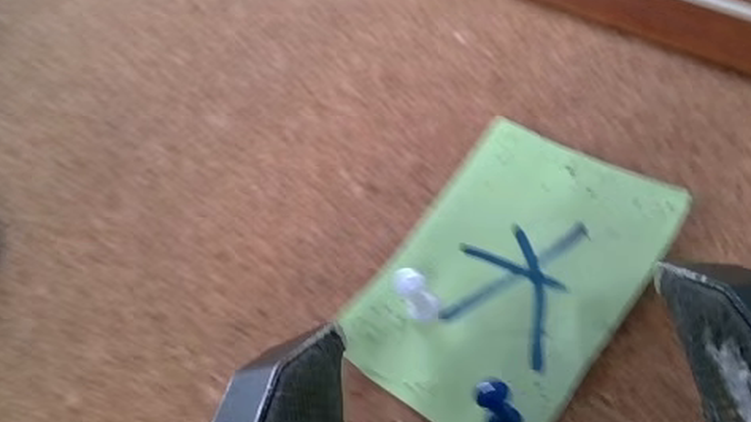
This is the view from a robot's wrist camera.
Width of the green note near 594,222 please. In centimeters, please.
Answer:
About 5.8 cm, judging by the image.
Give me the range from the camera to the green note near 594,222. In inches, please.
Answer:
The depth is 6.4 in.
